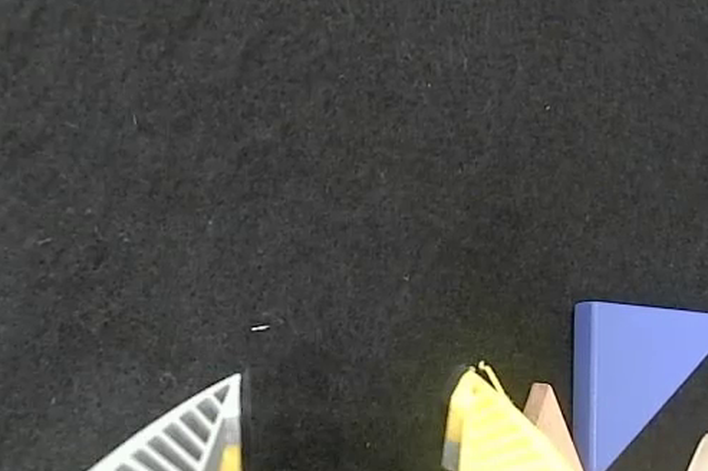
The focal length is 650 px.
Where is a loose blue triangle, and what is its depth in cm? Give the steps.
Pixel: (635, 369)
Endpoints: (573, 320), (667, 402)
Apparent size = sqrt((667 - 573)^2 + (402 - 320)^2) = 125 px
Real size: about 3.2 cm
Distance from the camera = focal length * real size / apparent size = 650 * 3.2 / 125 = 16.6 cm
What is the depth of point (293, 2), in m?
0.167
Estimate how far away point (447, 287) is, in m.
0.170
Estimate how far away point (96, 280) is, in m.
0.150
